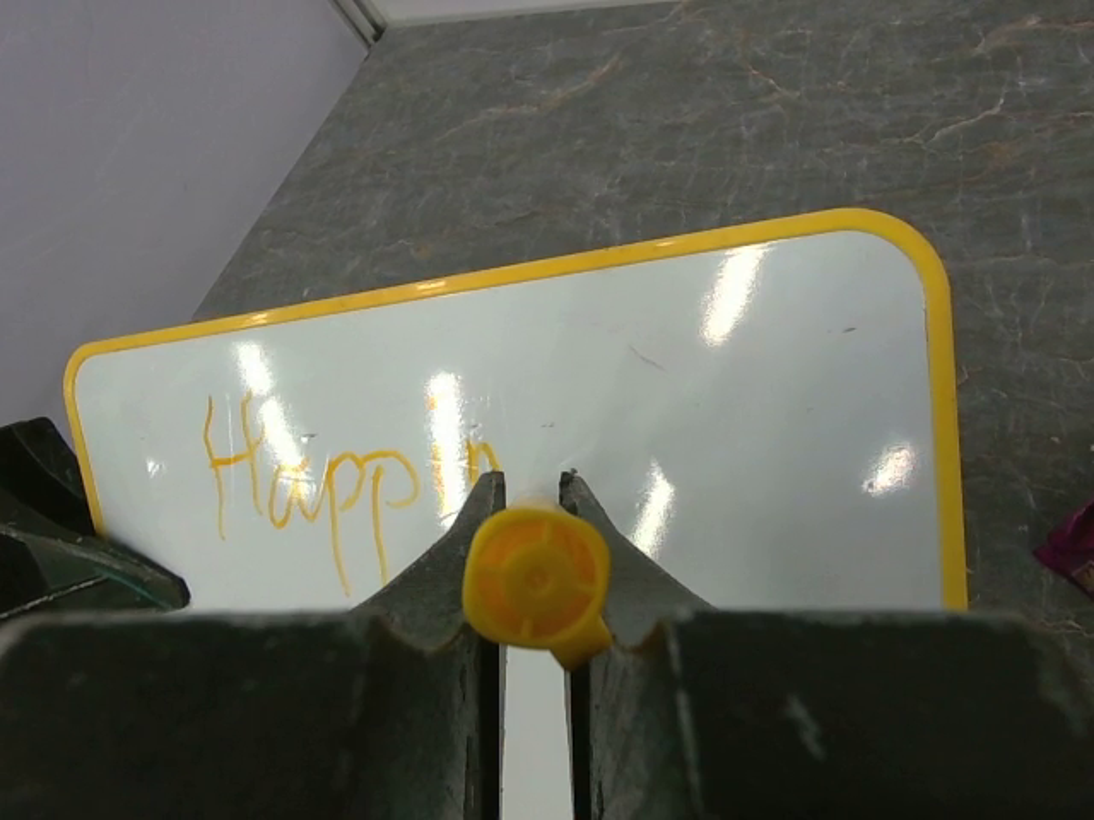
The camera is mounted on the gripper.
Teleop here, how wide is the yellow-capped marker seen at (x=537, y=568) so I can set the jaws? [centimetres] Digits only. 1.7
